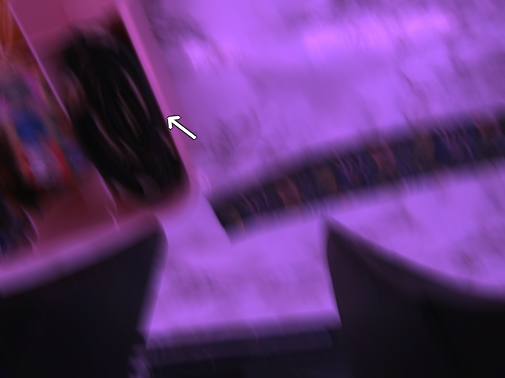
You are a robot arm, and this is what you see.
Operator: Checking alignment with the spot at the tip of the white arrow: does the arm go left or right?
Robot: The spot at the tip of the white arrow? left.
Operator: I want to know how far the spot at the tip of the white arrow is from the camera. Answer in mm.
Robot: 175 mm, roughly.
